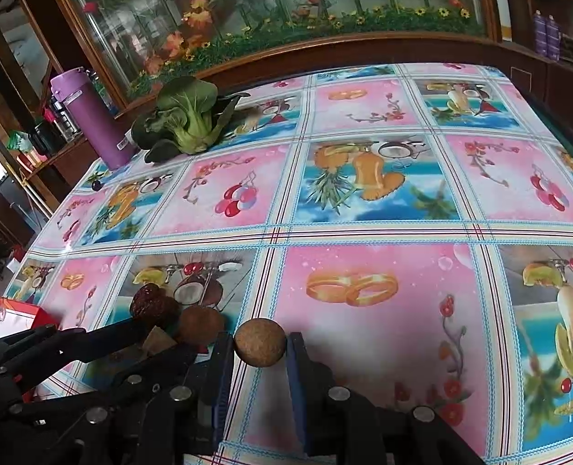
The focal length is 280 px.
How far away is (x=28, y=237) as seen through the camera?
2462 mm

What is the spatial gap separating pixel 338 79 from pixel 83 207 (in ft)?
1.51

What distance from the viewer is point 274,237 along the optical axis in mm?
205

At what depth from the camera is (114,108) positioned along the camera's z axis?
1189mm

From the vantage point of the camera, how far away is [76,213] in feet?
1.24

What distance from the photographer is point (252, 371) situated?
13.9cm

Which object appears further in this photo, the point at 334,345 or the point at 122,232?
the point at 122,232

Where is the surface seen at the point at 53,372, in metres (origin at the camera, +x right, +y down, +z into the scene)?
(-0.134, 0.077, 0.106)

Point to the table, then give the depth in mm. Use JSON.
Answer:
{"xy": [377, 214], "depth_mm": 197}

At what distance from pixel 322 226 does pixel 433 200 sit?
89 millimetres

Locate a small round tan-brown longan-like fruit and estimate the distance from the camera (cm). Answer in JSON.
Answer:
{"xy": [261, 342], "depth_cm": 11.1}

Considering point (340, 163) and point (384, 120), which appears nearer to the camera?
point (340, 163)

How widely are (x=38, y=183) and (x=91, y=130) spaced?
1.81 meters

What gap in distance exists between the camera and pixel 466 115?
0.891 feet

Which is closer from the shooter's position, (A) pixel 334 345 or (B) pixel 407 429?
(B) pixel 407 429

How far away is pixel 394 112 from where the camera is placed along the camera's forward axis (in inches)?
11.98

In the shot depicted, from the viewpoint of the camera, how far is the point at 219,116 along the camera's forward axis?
356 mm

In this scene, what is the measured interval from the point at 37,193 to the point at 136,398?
7.495 feet

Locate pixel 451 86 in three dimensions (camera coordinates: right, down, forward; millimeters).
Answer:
(236, -212, 311)
